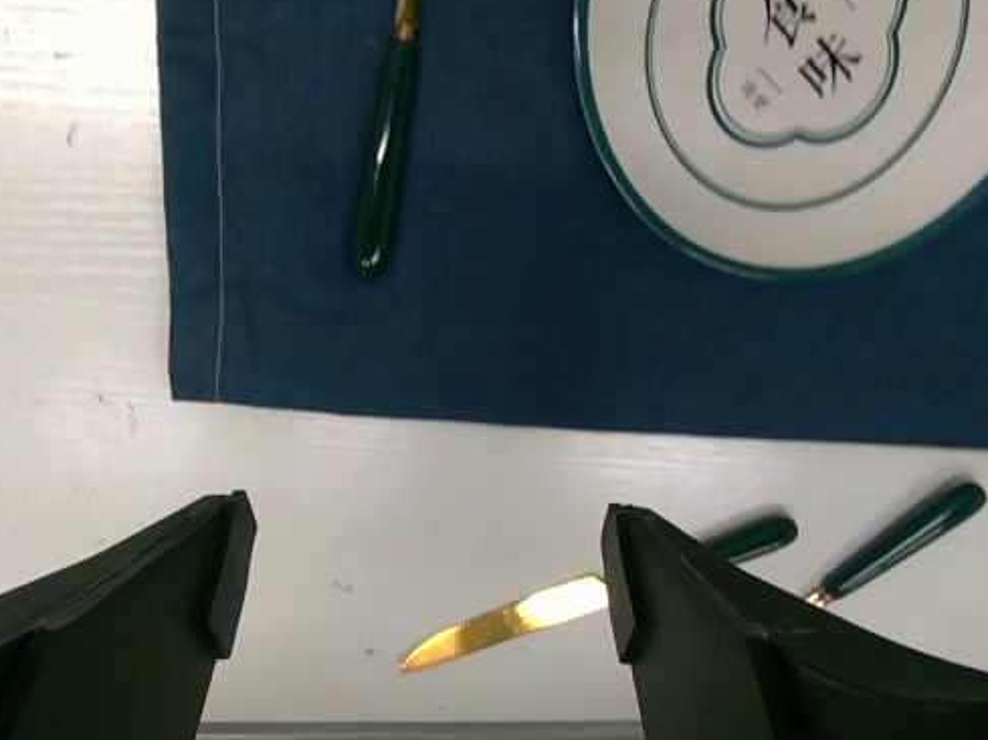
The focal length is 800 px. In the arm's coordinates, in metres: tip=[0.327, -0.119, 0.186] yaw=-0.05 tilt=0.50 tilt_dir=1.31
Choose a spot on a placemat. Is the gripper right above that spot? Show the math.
Placemat: at (532, 306)
Where the gripper would land: (391, 303)
Offset right in the picture ≈ 0.055 m
Offset up in the picture ≈ -0.003 m
Picture right, in the arm's axes = (cos(yaw), sin(yaw)) = (cos(-0.05), sin(-0.05)) = (0.999, -0.050)
Picture up, in the arm's axes = (-sin(yaw), cos(yaw)) = (0.050, 0.999)
Move = offset right × picture right + offset up × picture up = 0.055 × (0.999, -0.050) + (-0.003) × (0.050, 0.999) = (0.055, -0.006) m
Goal = tip + move = (0.327, -0.119) + (0.055, -0.006) = (0.382, -0.125) m
Distance to move = √(0.055² + (-0.006)²) = 0.055 m
Lined up (within 0.02 m)? 0.055 ≥ 0.02, so no
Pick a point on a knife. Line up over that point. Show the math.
Knife: at (572, 599)
Where the gripper would land: (391, 303)
Offset right in the picture ≈ 0.082 m
Offset up in the picture ≈ -0.147 m
Picture right, in the arm's axes = (cos(yaw), sin(yaw)) = (cos(-0.05), sin(-0.05)) = (0.999, -0.050)
Picture up, in the arm's axes = (-sin(yaw), cos(yaw)) = (0.050, 0.999)
Move = offset right × picture right + offset up × picture up = 0.082 × (0.999, -0.050) + (-0.147) × (0.050, 0.999) = (0.075, -0.151) m
Goal = tip + move = (0.327, -0.119) + (0.075, -0.151) = (0.402, -0.270) m
Distance to move = √(0.075² + (-0.151)²) = 0.169 m
Lined up to begin with (within 0.02 m)? 0.169 ≥ 0.02, so no
